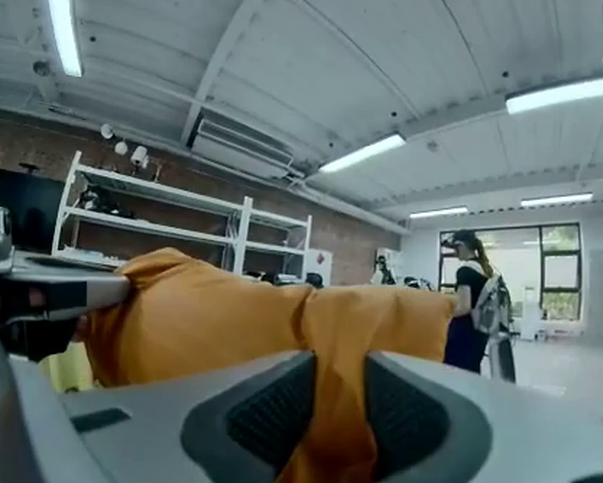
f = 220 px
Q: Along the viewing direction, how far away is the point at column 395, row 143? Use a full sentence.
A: Looking through the camera, the point at column 395, row 143 is about 188.2 centimeters away.
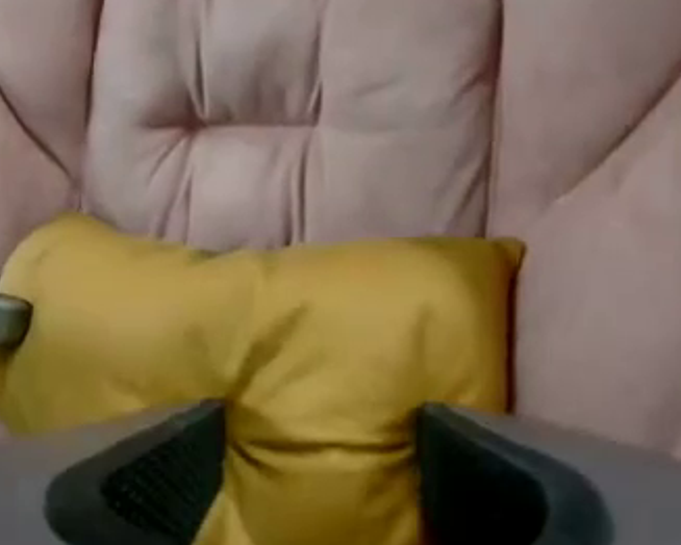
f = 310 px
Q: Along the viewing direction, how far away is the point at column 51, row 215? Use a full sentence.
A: Looking through the camera, the point at column 51, row 215 is about 22.2 centimeters away.
